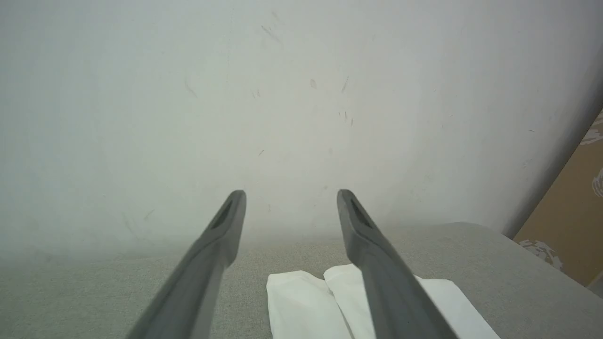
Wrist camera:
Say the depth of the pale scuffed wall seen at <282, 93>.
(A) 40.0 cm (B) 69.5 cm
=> (A)
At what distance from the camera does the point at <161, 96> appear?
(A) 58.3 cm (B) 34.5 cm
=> (B)
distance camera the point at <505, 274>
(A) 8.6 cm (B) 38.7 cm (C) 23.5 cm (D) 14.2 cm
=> (B)
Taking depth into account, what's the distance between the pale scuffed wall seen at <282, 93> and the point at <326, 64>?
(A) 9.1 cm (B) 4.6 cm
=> (A)
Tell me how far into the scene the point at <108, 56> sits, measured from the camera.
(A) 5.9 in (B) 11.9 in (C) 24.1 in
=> (B)
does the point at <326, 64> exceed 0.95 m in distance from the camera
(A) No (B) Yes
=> (A)
